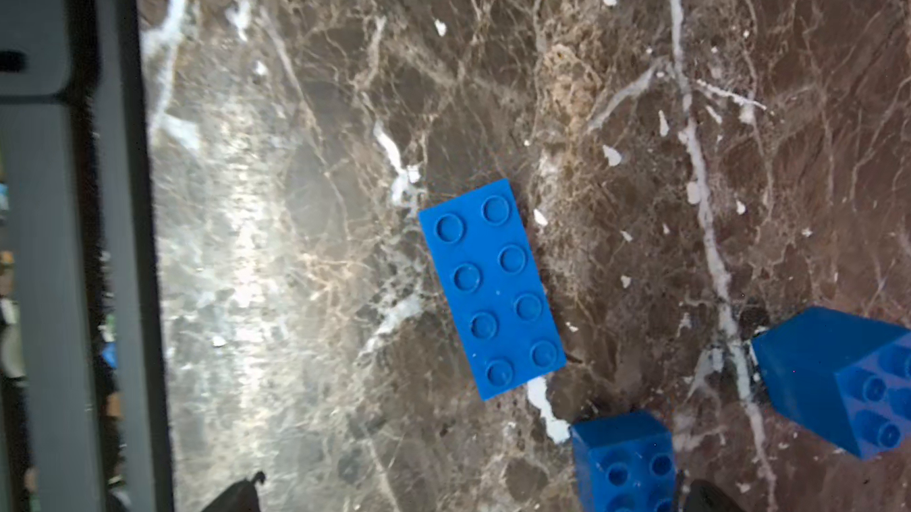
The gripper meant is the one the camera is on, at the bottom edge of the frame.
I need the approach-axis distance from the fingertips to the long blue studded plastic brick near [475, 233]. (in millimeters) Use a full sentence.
In the gripper's forward direction, the gap from the tips to the long blue studded plastic brick near [475, 233] measures 70 millimetres.
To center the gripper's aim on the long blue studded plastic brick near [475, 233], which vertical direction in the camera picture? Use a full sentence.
In this camera frame, the fingers aim at the long blue studded plastic brick near [475, 233] once they move up.
